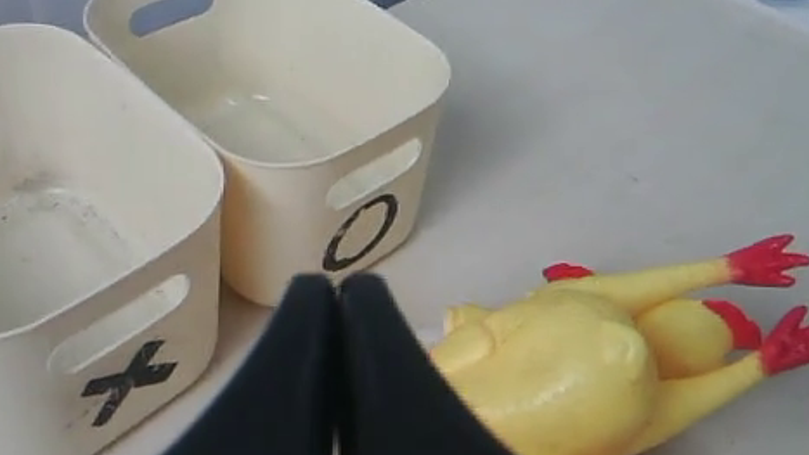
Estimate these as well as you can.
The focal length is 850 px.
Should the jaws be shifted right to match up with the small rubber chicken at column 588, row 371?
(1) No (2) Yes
(2)
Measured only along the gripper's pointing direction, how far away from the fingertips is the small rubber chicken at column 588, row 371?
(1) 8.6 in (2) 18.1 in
(1)
